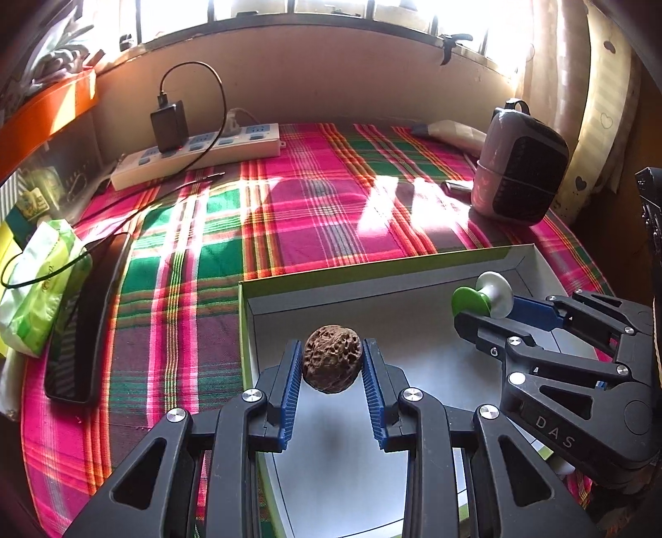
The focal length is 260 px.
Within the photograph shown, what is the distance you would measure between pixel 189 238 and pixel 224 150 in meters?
0.146

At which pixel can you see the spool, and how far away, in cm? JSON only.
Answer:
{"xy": [482, 296], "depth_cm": 13.4}

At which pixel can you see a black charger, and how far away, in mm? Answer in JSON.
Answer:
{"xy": [169, 127], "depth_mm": 236}

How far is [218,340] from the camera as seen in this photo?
5.75 inches

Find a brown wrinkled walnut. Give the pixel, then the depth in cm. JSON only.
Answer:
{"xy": [332, 359], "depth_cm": 10.2}

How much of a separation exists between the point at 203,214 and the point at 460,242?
0.247 metres

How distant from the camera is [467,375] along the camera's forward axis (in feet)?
0.461

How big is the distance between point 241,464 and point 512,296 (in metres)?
0.165

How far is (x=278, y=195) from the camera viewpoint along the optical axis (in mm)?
239

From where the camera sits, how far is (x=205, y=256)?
0.185m

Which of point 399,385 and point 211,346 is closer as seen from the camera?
point 399,385

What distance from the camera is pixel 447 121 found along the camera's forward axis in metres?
0.373

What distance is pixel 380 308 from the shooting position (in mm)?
167

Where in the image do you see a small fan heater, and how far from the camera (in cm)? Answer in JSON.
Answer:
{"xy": [521, 166], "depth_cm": 18.4}

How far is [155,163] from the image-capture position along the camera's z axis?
0.250 meters

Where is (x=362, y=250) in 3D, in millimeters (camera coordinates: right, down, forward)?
(25, -25, 200)

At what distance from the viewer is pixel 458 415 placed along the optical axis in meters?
0.067

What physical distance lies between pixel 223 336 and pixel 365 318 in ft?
0.301

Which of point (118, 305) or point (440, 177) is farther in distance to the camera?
point (440, 177)

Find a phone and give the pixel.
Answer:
[87,319]

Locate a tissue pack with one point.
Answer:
[43, 285]

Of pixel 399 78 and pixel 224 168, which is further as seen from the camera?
pixel 399 78

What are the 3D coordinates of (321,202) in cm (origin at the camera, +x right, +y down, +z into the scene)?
(-0.9, -7.5, 23.7)
